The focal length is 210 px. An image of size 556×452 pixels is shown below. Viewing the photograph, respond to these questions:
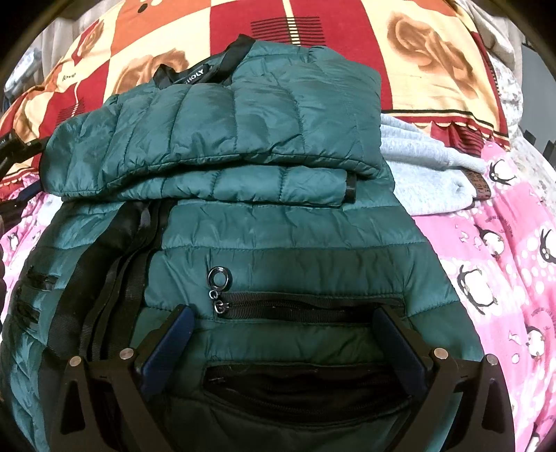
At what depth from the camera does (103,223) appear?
0.144 metres

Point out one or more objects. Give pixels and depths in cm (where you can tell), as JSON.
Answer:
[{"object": "pink penguin-print blanket", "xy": [504, 264]}, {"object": "black pocket zipper", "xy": [299, 306], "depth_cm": 10.1}, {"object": "teal quilted puffer jacket", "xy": [278, 223], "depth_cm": 14.3}, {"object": "bedspread", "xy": [434, 80]}]

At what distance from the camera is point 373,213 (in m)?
0.156

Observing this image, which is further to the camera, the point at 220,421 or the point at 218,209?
the point at 218,209

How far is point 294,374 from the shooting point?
8.1 cm

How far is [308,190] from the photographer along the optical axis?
15.4cm

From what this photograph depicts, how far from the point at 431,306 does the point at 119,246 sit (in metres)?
0.220

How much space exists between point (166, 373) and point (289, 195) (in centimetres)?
13.6

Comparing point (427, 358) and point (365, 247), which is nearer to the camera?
point (427, 358)

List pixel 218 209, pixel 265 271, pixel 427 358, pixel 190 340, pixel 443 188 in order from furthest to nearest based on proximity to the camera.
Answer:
pixel 443 188, pixel 218 209, pixel 265 271, pixel 190 340, pixel 427 358

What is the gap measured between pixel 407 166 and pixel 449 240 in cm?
12.1

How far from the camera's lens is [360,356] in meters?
0.086

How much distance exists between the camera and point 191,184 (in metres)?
0.152

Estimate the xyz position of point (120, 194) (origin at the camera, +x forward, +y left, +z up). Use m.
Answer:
(0.156, 0.148, 0.048)

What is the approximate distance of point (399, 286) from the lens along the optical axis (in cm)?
11.1

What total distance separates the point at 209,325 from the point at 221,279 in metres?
0.026

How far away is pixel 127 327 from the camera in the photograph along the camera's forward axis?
8.9 cm

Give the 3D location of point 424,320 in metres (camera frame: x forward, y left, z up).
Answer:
(0.095, -0.081, -0.041)
